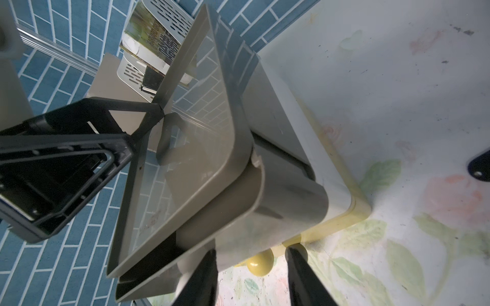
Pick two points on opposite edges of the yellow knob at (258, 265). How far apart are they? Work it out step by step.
True size ≈ 2.8 cm
Endpoints: (249, 271), (273, 257)
Apparent size = √((273 - 249)² + (271 - 257)²) = 28 px
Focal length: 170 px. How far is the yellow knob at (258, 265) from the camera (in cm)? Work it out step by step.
Depth = focal length · true size / apparent size = 170 · 2.8 / 28 = 17.0 cm
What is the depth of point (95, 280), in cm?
59.1
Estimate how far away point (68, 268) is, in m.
0.550
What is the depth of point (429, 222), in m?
0.175
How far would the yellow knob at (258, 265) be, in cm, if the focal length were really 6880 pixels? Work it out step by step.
Depth = focal length · true size / apparent size = 6880 · 2.8 / 28 = 688.0 cm
